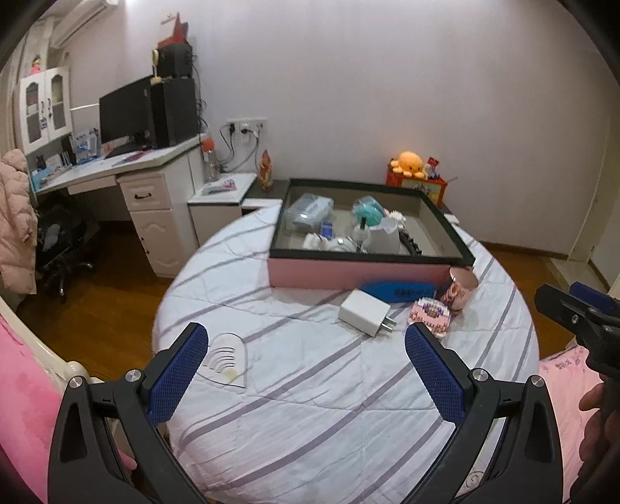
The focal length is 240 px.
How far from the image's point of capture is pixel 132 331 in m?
0.98

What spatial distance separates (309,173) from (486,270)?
1.23 m

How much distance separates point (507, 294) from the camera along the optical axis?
0.934 ft

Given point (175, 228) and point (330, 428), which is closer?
point (330, 428)

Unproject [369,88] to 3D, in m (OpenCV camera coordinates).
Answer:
(0.363, -0.928, 1.054)

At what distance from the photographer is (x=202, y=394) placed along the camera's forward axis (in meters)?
0.18

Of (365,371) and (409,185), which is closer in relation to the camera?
(365,371)

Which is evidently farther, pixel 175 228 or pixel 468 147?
pixel 468 147

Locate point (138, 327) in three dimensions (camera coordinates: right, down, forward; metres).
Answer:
(-0.879, 0.383, 1.000)

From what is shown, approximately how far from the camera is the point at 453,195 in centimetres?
139.6

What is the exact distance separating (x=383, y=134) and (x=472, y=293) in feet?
4.13

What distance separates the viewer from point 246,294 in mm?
290

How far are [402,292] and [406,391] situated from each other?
0.422 feet

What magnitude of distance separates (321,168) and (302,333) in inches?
50.66

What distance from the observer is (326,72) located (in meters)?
1.02

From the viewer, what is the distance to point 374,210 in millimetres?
374

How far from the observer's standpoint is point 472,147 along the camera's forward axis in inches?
45.90

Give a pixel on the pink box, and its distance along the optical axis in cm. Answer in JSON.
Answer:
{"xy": [360, 273], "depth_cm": 28.7}
